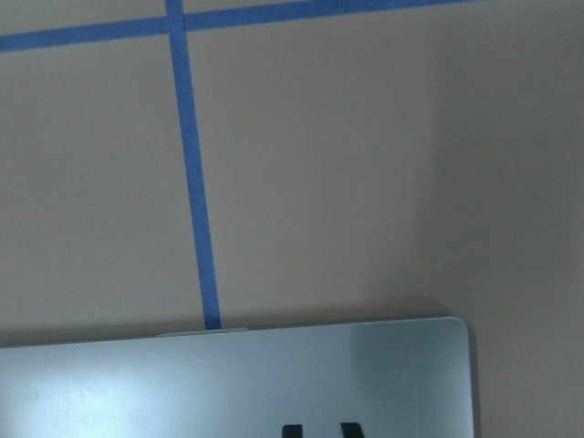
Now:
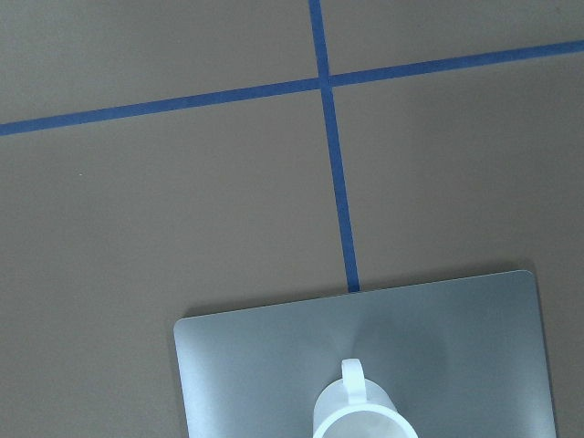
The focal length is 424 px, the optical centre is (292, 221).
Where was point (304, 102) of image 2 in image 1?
[147, 51]
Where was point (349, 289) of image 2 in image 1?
[207, 325]
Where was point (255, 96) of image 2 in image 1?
[75, 38]
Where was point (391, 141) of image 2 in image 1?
[272, 117]
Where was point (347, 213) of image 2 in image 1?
[206, 219]
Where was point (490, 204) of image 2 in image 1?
[412, 218]
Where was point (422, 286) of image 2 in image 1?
[304, 328]
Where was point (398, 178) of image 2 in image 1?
[280, 172]
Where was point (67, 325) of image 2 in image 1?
out of view
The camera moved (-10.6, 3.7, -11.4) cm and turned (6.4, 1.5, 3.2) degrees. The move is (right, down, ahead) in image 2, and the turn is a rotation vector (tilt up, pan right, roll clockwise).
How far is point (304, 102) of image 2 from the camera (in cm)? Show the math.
Same point in image 1: (147, 51)
Lens distortion: small
With the camera's turn undone = (147, 51) rotated by (-6.4, -1.5, -3.2) degrees = (132, 111)
Parallax in x = 132 - 304 = -172 px
Pixels from centre = 132 - 292 = -160 px
Depth = (focal length · move right - pixels from centre · move ahead) / parallax = (424 · (-10.6) - (-160) · (-11.4)) / (-172) = (-4494.4 - 1824) / (-172) = -6318.4 / (-172) = 36.7 cm
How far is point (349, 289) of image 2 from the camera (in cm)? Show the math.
Same point in image 1: (207, 325)
Lens distortion: small
With the camera's turn undone = (207, 325) rotated by (-6.4, -1.5, -3.2) degrees = (200, 383)
Parallax in x = 200 - 349 = -149 px
Pixels from centre = 200 - 292 = -92 px
Depth = (focal length · move right - pixels from centre · move ahead) / parallax = (424 · (-10.6) - (-92) · (-11.4)) / (-149) = (-4494.4 - 1048.8) / (-149) = -5543.2 / (-149) = 37.2 cm
